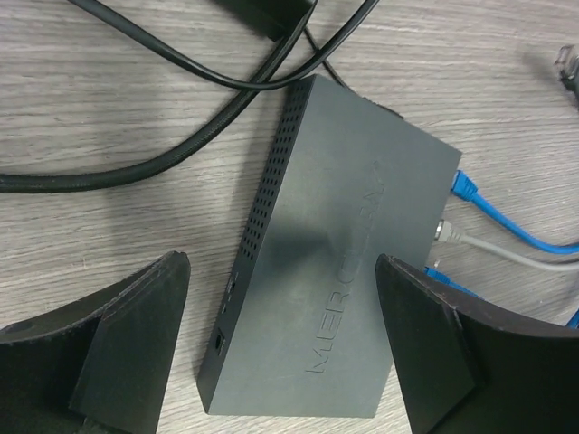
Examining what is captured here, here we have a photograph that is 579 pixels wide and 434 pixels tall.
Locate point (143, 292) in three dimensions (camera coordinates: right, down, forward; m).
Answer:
(-0.042, 0.021, 0.101)

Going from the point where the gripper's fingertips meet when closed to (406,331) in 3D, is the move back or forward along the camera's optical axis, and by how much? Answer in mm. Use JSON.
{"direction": "back", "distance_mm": 38}

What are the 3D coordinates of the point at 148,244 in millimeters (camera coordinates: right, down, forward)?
(-63, 11, 157)

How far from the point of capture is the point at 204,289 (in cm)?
17.2

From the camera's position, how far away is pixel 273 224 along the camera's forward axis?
0.15 meters

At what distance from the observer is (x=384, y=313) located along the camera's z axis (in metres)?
0.14

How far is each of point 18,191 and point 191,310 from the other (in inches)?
3.39

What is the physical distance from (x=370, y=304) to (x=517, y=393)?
0.408 feet

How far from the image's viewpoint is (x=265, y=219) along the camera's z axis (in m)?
0.16

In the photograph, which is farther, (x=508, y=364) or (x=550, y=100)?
(x=550, y=100)

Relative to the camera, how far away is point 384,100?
197 millimetres

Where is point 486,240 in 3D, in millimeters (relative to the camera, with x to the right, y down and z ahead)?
(141, 16, 253)

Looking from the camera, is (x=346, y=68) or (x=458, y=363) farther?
(x=346, y=68)

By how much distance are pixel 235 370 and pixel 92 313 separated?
0.296 feet

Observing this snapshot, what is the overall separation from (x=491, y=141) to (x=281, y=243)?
174mm

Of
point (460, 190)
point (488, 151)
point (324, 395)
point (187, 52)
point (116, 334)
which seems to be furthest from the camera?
point (488, 151)

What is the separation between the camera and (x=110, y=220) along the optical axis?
14.9cm

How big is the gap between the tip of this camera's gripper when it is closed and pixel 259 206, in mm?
31

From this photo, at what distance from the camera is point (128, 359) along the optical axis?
0.299ft

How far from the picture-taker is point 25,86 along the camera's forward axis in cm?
13.0

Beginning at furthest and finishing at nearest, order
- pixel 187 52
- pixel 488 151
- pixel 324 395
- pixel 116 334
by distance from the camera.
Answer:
pixel 488 151, pixel 324 395, pixel 187 52, pixel 116 334

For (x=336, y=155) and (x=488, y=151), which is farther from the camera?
(x=488, y=151)

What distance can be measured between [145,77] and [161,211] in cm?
5.6

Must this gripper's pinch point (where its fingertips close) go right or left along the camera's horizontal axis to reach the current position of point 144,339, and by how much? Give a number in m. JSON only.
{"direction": "left", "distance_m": 0.038}

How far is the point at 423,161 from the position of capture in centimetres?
18.4

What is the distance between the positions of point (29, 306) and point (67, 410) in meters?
0.10

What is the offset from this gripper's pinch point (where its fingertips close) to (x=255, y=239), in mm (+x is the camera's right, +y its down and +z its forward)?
(-12, -9, 11)
